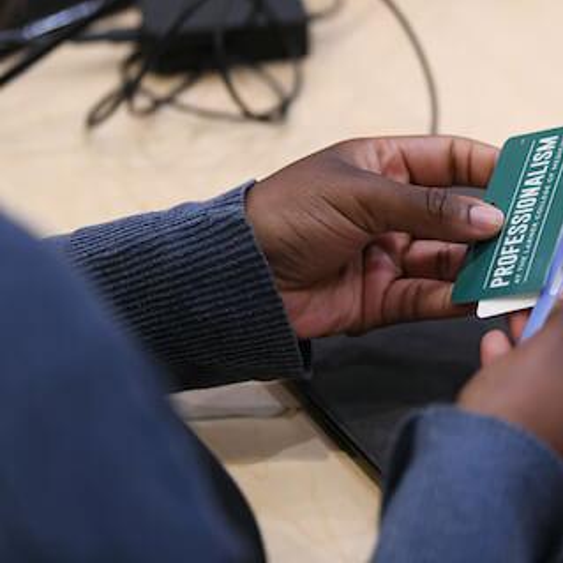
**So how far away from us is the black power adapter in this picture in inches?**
48.5 inches

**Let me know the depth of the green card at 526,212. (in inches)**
37.8 inches

